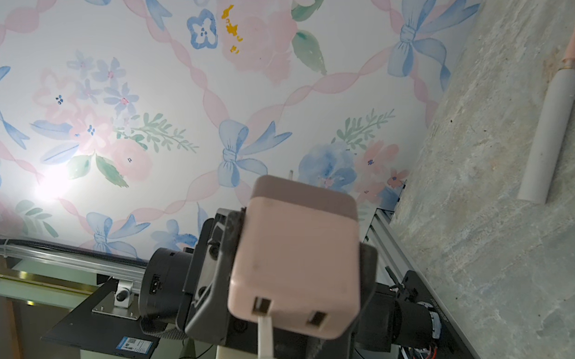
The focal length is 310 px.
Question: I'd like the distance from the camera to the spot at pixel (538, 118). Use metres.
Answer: 0.392 metres

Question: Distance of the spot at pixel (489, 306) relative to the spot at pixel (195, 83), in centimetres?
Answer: 59.0 centimetres

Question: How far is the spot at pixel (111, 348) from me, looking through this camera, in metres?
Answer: 0.612 metres

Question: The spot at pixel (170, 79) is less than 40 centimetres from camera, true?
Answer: no

